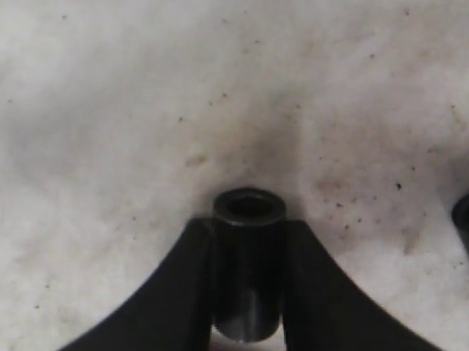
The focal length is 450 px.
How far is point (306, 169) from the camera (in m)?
0.116
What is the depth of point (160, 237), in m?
0.119
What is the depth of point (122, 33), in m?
0.101
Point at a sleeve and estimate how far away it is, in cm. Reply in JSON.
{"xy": [250, 267], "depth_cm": 10.3}
